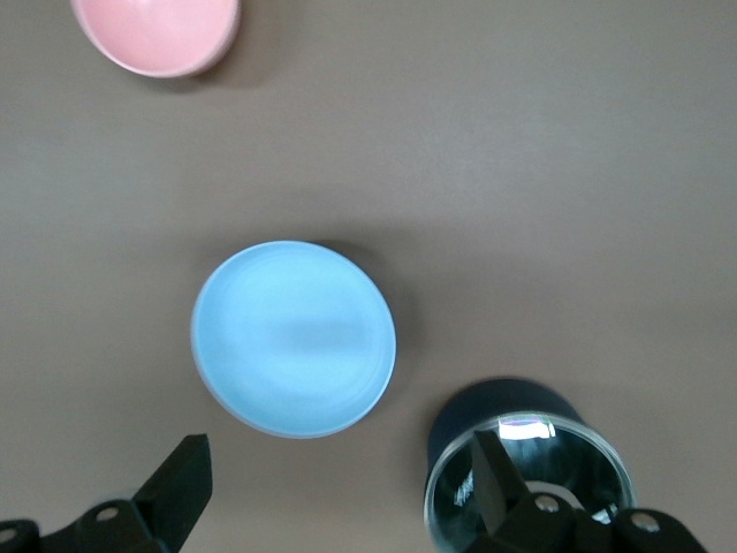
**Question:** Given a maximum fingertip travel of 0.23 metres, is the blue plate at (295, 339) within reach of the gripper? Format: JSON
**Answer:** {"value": false}

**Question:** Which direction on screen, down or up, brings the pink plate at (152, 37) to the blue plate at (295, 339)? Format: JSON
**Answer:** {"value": "down"}

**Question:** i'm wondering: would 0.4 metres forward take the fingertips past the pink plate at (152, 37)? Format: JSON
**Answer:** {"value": true}

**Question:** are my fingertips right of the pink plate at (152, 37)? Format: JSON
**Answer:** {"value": true}

